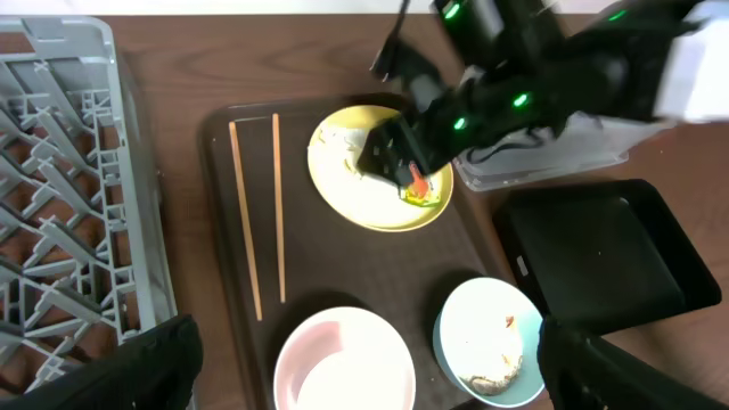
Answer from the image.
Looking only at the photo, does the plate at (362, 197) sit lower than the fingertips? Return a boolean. False
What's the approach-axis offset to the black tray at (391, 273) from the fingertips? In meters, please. About 0.265 meters
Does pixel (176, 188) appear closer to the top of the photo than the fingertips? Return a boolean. True
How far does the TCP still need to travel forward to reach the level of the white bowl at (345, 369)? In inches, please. About 6.7 inches
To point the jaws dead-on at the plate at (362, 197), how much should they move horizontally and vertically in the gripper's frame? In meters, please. Left 0.005 meters; down 0.115 meters
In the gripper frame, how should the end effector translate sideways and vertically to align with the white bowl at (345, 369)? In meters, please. Left 0.019 meters; down 0.217 meters
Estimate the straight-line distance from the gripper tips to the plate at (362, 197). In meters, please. About 0.352 meters
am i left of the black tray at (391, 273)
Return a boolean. True
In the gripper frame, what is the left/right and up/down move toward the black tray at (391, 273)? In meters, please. Right 0.027 meters; down 0.177 meters
